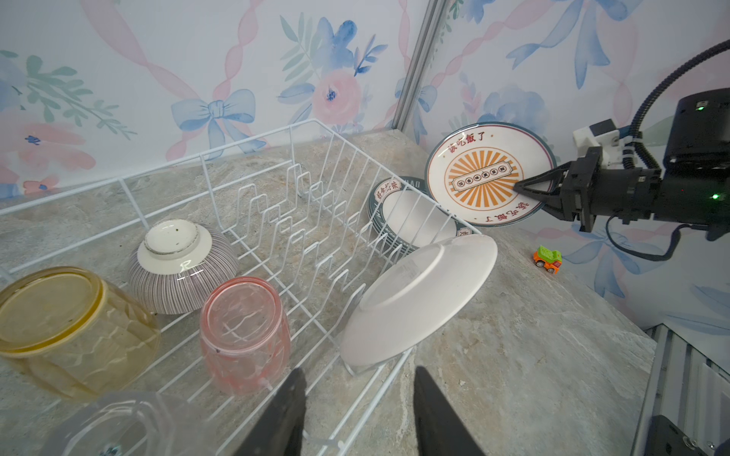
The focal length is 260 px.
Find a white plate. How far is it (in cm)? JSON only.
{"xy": [487, 155], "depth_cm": 45.0}
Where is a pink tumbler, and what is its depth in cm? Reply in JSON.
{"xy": [244, 326], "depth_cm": 20.6}
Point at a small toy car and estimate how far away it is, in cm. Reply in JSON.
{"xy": [548, 258], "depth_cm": 49.2}
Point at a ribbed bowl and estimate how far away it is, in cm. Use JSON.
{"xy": [171, 293], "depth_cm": 26.1}
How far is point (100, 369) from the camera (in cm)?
21.0
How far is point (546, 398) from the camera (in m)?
0.344
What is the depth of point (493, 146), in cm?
44.9
